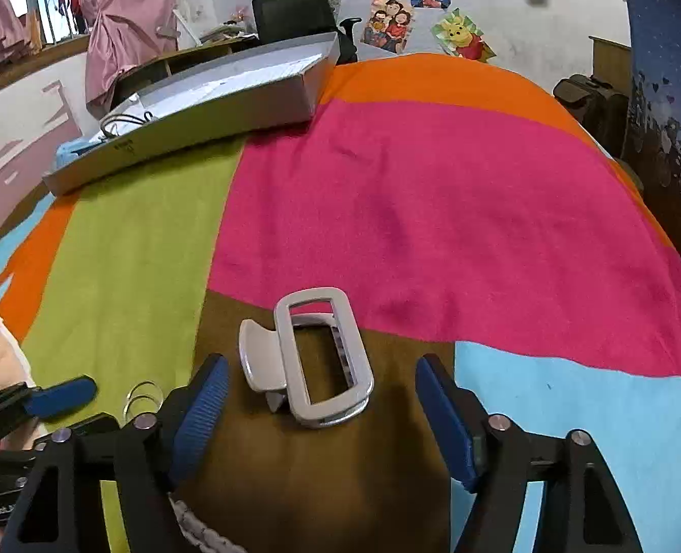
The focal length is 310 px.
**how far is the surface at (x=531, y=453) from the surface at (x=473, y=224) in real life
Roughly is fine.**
5 inches

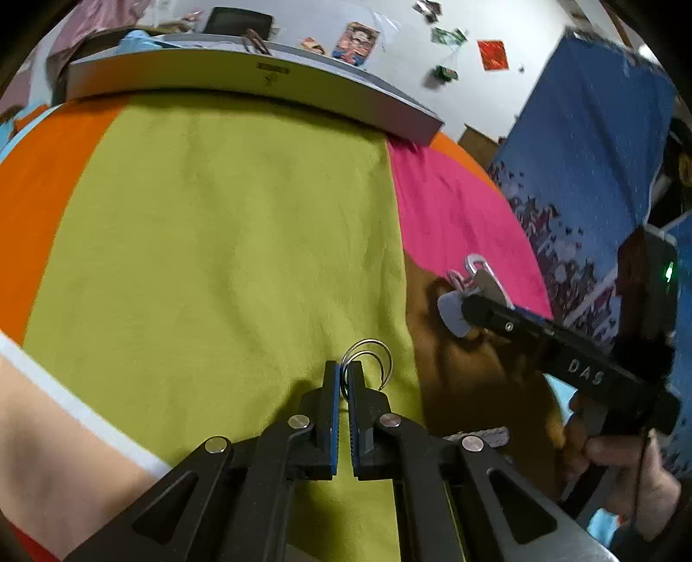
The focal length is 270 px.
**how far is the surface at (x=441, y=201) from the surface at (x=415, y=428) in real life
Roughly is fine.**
8 inches

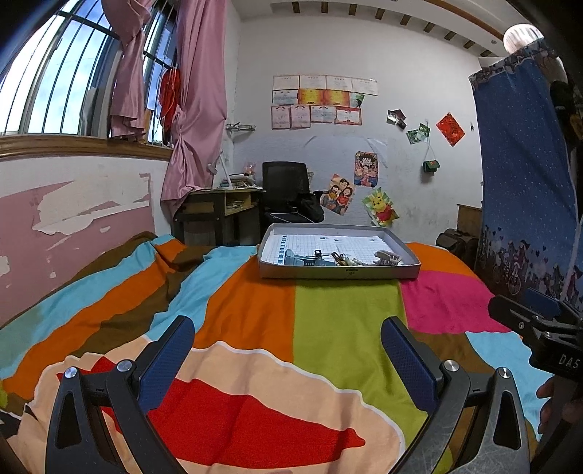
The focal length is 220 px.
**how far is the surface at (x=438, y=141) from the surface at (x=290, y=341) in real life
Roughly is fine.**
105 inches

